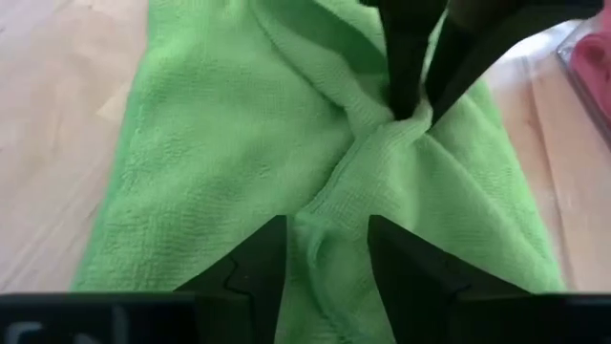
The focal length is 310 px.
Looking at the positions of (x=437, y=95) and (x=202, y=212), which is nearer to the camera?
(x=202, y=212)

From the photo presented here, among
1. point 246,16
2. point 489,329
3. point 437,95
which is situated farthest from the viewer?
point 246,16

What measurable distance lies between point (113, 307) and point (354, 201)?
0.314ft

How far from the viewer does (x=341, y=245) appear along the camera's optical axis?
0.114m

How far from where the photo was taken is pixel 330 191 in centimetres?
12.5

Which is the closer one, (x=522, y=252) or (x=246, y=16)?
(x=522, y=252)

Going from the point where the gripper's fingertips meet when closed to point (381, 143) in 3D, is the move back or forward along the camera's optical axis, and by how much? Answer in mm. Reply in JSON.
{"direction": "forward", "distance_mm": 25}

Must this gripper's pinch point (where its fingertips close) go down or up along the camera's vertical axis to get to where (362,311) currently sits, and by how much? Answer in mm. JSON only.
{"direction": "down", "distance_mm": 29}

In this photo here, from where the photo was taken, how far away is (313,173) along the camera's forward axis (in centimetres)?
13.2

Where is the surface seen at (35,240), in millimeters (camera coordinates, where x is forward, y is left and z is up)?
(97, 84, -21)

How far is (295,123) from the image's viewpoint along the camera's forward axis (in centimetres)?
14.3

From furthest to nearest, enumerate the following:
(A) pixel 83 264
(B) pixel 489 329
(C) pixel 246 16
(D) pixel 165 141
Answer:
(C) pixel 246 16, (D) pixel 165 141, (A) pixel 83 264, (B) pixel 489 329

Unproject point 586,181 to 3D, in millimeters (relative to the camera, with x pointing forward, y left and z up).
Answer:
(192, -178, -5)

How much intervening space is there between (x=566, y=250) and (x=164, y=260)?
0.190 metres

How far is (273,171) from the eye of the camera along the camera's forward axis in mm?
128

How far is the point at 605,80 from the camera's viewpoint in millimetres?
228

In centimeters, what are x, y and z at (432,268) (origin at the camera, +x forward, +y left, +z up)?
(6.8, -2.9, -2.1)

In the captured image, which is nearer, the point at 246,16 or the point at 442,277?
the point at 442,277

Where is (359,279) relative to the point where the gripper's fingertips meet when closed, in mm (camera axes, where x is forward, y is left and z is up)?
(2, -10, -19)

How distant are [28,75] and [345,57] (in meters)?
0.139

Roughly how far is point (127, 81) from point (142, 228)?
7.1 cm

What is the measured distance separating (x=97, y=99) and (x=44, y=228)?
0.056 m

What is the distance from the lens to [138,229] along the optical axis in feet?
0.335

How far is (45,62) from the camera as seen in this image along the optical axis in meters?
0.129

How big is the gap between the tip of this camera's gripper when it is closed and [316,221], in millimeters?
10

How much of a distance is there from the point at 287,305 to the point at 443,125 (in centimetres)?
12.1

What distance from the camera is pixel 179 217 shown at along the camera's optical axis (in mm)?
107
